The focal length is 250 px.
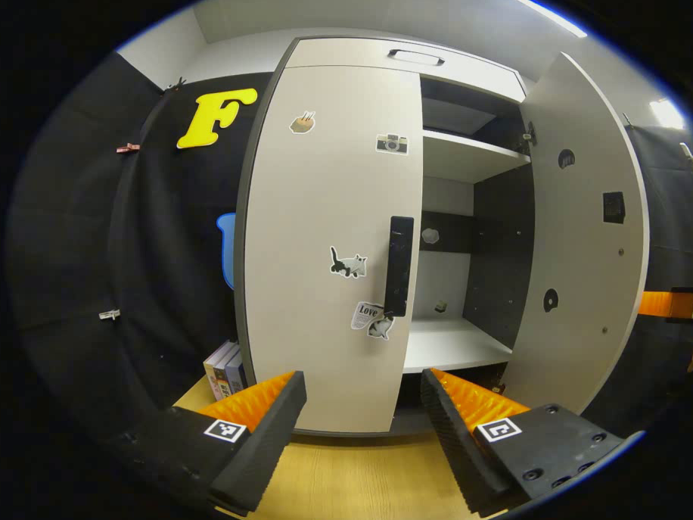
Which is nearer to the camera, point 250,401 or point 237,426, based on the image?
point 237,426

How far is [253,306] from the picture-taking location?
0.347m

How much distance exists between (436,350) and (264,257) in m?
0.389

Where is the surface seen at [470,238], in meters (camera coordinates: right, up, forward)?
(0.345, 0.067, 0.607)

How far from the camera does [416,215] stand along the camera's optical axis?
12.90 inches

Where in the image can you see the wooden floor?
(349, 476)

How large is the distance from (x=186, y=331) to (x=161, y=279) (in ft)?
0.757

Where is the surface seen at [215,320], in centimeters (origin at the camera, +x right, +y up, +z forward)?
(-46.0, -23.7, 73.3)

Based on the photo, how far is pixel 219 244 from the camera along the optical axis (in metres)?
0.716

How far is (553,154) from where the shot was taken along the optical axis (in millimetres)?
258

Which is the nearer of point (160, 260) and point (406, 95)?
point (406, 95)

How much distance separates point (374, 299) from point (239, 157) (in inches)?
27.85

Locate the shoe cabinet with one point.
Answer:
(409, 57)

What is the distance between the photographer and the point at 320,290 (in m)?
0.342

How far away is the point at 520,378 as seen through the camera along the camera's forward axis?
0.325 meters

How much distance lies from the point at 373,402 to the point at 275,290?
0.938ft

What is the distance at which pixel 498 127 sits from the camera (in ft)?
1.341

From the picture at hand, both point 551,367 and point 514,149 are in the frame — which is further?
point 514,149

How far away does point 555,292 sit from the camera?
0.918ft
